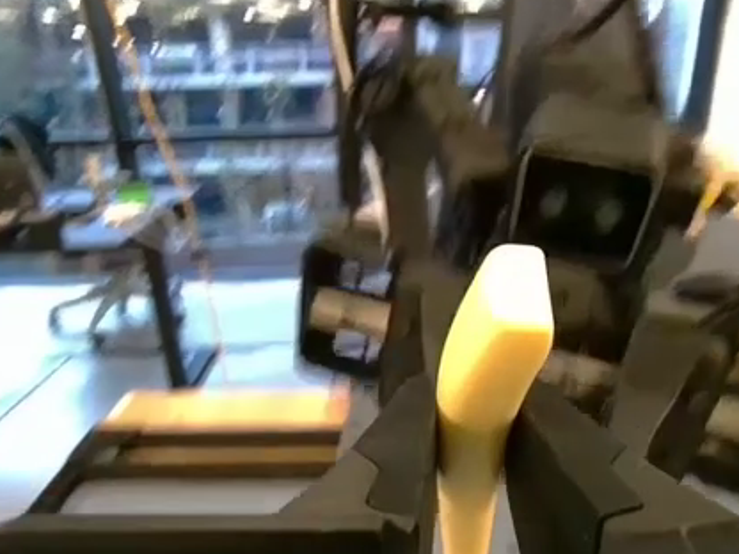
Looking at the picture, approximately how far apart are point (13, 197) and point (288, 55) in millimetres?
1662

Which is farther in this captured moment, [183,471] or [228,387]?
[228,387]

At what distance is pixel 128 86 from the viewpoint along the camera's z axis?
10.427 feet

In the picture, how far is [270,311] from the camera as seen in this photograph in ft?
9.94

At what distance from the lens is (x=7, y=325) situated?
3.07 m

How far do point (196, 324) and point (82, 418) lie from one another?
0.75 metres

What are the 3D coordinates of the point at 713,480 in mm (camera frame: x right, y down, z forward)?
(111, 66, 175)

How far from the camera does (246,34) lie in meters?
3.19

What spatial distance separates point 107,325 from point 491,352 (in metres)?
3.17

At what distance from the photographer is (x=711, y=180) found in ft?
0.58

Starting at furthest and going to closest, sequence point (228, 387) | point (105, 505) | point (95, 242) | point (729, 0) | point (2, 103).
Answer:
point (2, 103), point (729, 0), point (228, 387), point (95, 242), point (105, 505)

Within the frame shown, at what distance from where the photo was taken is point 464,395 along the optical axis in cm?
8.5

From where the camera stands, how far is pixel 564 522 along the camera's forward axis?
0.07 meters

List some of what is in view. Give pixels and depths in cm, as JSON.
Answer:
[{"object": "pale cream-yellow utensil", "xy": [491, 391], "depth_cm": 8.4}]

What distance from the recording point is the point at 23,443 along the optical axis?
2128 mm

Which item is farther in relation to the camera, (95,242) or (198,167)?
(198,167)

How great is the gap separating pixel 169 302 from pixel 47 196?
0.59 meters

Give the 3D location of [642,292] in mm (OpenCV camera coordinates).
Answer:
(96, 5, 196)
